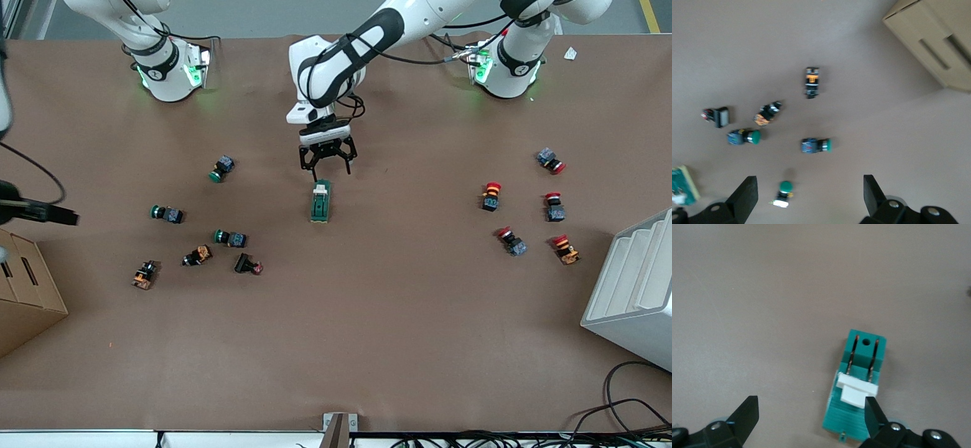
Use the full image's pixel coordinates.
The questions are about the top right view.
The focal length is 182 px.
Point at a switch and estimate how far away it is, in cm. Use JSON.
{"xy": [682, 184], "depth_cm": 52.4}
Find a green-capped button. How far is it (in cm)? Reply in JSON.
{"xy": [784, 190], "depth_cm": 52.6}
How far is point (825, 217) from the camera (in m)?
0.599
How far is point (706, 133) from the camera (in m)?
0.504
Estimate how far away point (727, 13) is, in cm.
41.2
